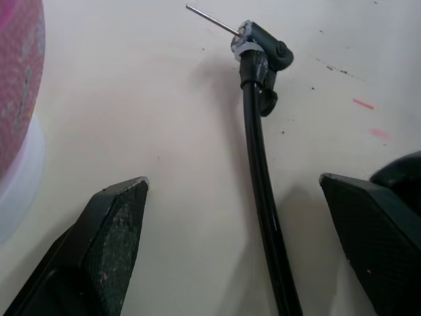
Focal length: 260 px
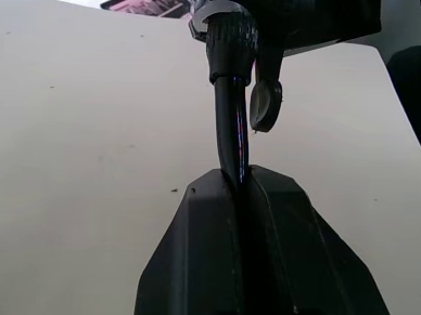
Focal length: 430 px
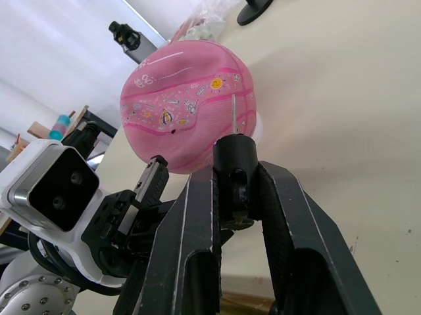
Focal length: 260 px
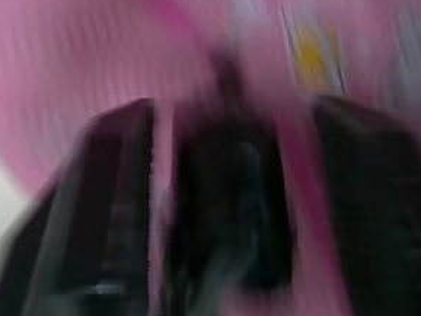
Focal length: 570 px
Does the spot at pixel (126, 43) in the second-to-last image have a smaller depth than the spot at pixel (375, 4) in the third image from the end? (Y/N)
N
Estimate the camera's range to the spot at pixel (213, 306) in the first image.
around 8.4 cm
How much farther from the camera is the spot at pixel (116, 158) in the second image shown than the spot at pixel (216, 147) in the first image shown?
17.6 cm
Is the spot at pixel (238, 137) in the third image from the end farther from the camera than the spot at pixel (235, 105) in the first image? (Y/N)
N
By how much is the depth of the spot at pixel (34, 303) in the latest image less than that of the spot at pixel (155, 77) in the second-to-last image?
23.3 cm
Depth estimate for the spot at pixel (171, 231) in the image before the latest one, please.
around 6.4 cm
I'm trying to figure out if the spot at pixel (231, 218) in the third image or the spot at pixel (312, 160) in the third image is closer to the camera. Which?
the spot at pixel (231, 218) in the third image
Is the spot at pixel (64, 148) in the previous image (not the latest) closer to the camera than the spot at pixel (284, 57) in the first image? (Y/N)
N
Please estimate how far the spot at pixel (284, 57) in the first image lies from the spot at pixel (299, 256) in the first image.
around 8.3 cm
